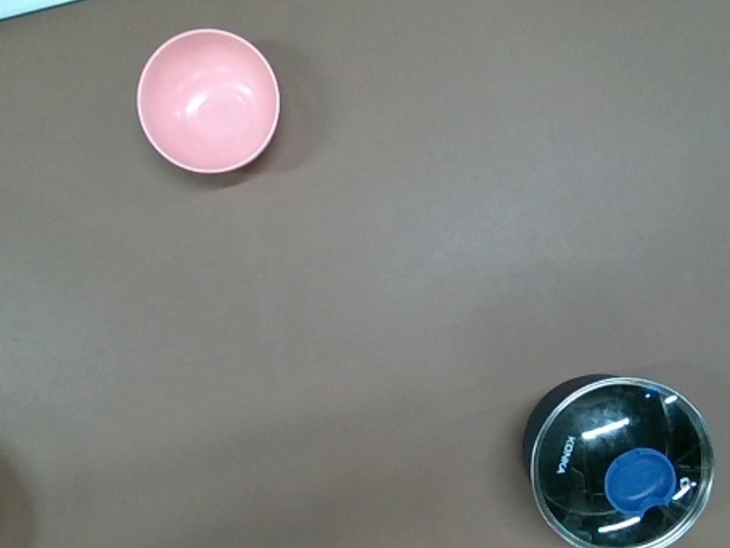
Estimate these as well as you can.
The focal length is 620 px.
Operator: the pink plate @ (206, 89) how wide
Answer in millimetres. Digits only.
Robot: 134
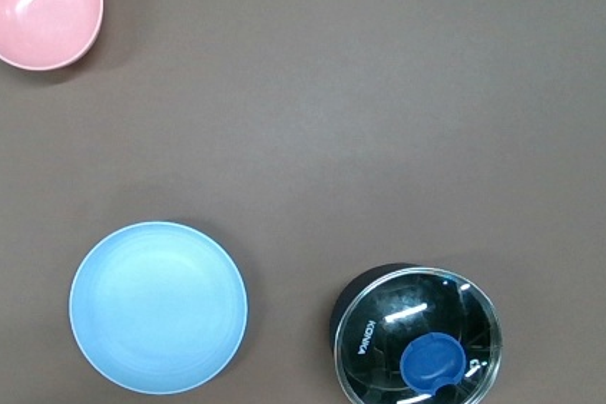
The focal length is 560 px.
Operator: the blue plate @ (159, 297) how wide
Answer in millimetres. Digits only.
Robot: 199
